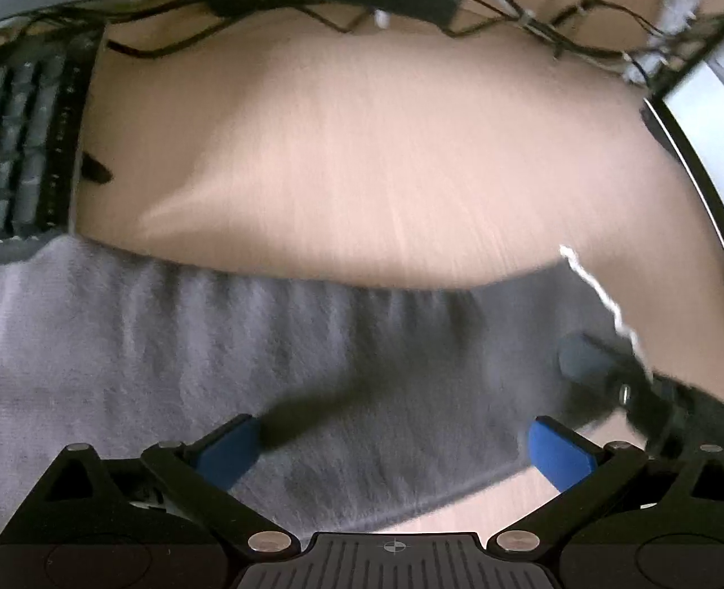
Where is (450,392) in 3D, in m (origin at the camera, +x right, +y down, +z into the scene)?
(0.038, 0.043, 0.178)

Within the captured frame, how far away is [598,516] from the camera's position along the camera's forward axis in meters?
0.063

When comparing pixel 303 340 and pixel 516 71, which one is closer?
pixel 303 340

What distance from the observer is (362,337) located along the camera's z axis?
17.8 centimetres

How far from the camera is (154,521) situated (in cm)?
6.1

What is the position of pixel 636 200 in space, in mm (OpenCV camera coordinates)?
(236, -86, 305)

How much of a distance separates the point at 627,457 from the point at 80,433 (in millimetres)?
171

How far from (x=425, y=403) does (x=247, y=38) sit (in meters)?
0.261

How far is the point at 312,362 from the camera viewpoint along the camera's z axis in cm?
16.8

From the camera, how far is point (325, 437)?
155mm

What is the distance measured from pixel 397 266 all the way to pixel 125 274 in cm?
12.8

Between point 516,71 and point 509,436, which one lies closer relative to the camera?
point 509,436

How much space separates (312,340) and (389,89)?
0.605ft

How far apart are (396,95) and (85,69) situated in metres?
0.195

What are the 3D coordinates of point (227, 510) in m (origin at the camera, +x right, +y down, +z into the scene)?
(-0.026, 0.040, 0.069)

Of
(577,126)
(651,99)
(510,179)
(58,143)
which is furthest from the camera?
(651,99)

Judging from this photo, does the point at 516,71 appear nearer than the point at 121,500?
No

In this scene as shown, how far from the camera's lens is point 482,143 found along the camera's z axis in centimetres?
26.6

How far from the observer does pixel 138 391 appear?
140 mm

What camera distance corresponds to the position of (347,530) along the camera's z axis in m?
0.144

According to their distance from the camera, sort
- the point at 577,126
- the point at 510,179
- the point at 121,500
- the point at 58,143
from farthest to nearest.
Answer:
the point at 577,126
the point at 510,179
the point at 58,143
the point at 121,500

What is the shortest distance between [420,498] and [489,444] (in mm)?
41

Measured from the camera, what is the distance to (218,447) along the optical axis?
10.4cm
